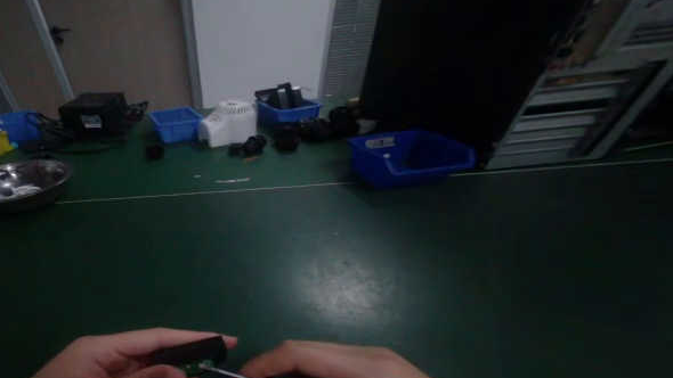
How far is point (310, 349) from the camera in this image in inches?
7.08

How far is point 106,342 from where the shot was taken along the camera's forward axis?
15.5 centimetres

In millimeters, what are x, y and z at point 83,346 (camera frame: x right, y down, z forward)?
(-131, 114, 148)

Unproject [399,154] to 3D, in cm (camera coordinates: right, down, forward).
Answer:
(8.5, -6.4, 64.2)

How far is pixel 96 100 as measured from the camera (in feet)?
2.491

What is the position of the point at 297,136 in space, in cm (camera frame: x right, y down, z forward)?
(-7.5, -13.4, 74.0)

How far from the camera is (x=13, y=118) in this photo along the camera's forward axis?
74.0cm

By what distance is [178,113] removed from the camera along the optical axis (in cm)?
83.0

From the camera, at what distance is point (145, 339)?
167mm

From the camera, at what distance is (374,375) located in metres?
0.170

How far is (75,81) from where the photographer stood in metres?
2.492

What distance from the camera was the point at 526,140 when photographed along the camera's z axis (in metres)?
0.638
